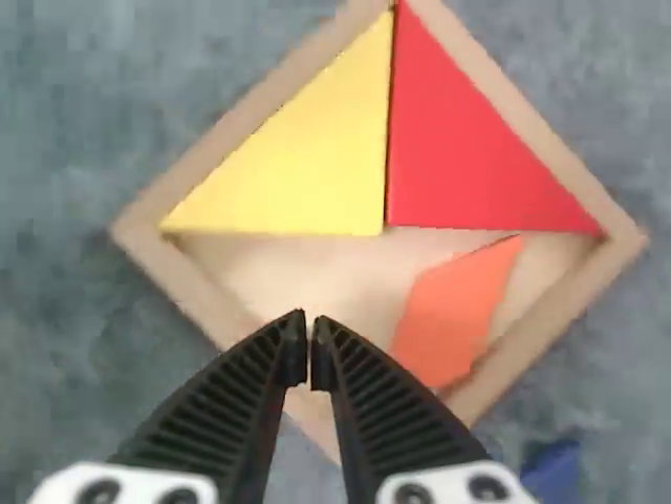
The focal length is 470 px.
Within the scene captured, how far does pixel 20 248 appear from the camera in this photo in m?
0.150

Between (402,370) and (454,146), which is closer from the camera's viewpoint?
(402,370)

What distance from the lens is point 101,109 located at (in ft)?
0.493

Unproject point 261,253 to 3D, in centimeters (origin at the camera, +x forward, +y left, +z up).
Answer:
(15.0, 2.7, 0.0)

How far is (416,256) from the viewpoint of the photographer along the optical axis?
0.153m

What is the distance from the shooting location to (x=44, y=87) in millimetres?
149

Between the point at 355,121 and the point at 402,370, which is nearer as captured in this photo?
the point at 402,370

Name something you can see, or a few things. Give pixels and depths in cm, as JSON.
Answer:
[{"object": "red triangle", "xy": [471, 158], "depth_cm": 14.7}, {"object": "tray", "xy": [137, 225], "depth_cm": 14.2}]

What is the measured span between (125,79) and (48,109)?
26 mm

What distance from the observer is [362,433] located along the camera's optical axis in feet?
0.292

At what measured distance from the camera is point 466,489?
0.240 ft

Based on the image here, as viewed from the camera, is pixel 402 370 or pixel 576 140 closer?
pixel 402 370

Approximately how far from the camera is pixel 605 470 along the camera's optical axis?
0.161m

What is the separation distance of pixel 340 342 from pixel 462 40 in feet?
0.327

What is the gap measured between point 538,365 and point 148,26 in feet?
0.552

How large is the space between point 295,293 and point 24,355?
8.8cm

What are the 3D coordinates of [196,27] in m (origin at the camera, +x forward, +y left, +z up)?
(0.151, 0.047, 0.071)

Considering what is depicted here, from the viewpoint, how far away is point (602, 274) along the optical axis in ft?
0.501
